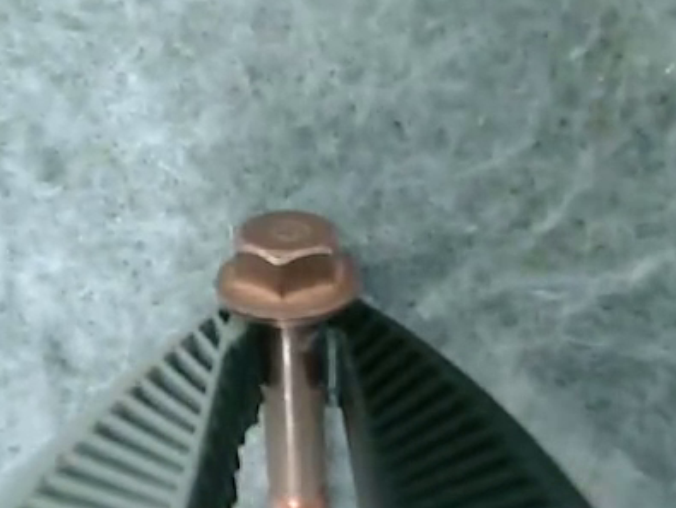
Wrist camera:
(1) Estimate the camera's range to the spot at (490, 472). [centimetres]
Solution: Around 8.7 cm.
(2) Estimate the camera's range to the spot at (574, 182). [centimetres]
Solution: Around 12.7 cm.
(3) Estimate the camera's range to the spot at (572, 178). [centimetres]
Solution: Around 12.7 cm.
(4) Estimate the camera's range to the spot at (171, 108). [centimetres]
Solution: Around 12.6 cm.
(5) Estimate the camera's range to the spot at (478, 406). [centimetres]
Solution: Around 9.7 cm.
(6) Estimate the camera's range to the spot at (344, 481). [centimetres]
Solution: Around 13.5 cm.
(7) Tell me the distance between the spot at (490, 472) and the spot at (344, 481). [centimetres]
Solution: Around 5.3 cm.
